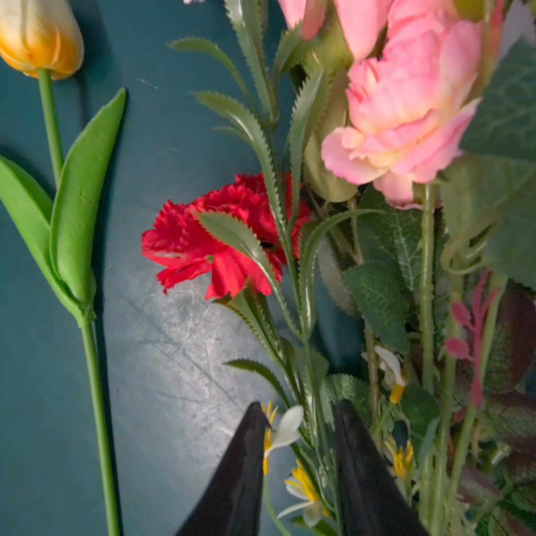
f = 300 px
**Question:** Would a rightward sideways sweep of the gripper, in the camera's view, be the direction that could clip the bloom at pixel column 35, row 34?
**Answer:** No

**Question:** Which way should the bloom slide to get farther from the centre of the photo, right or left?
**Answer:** Left

